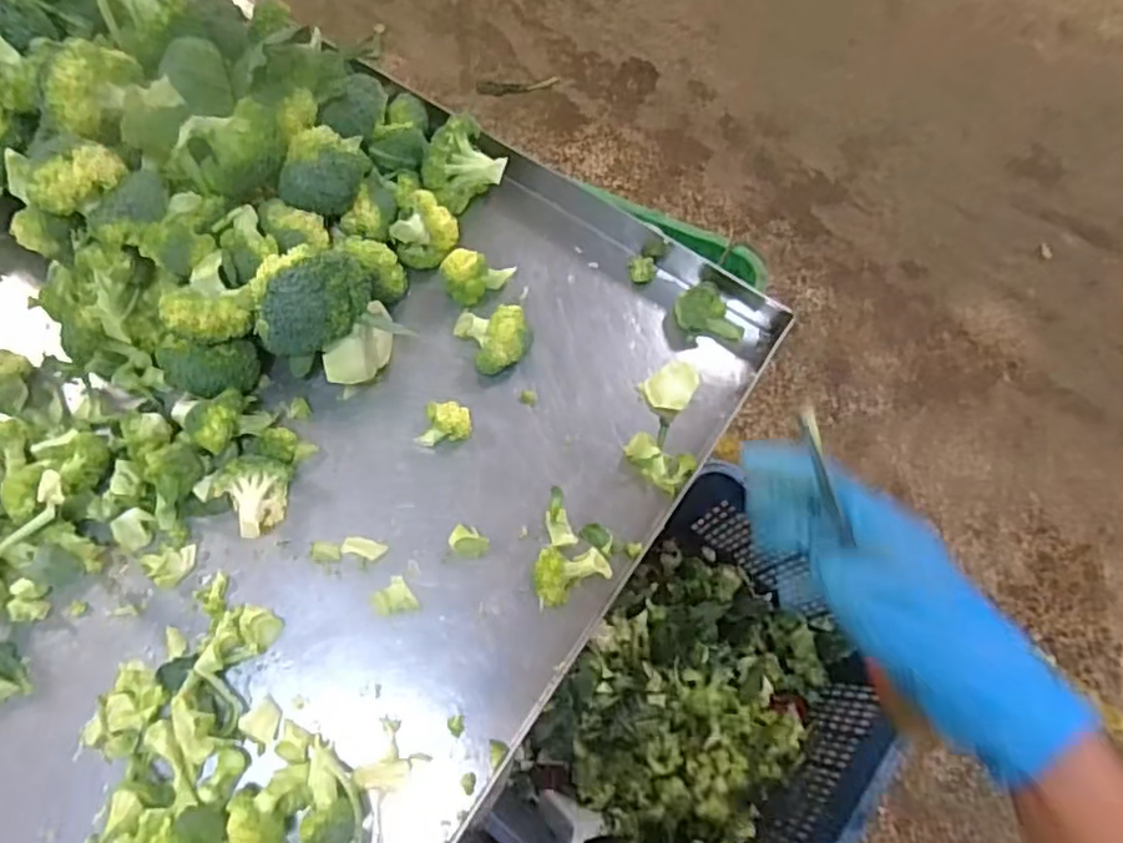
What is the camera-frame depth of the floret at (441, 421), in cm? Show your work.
Opposite edges: (417, 437), (469, 436)
Real size across the view ≈ 3.6 cm
Size in pixels = √((469 - 417)² + (437 - 436)²) = 52 px
Focal length ≈ 720 px
Depth = focal length × real size / size in pixels = 720 × 3.6 / 52 = 49.8 cm
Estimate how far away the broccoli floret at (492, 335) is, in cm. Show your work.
Opposite edges: (453, 333), (530, 333)
Real size across the view ≈ 5.5 cm
Size in pixels = 530 - 453 = 77 px
Depth = focal length × real size / size in pixels = 720 × 5.5 / 77 = 51.4 cm
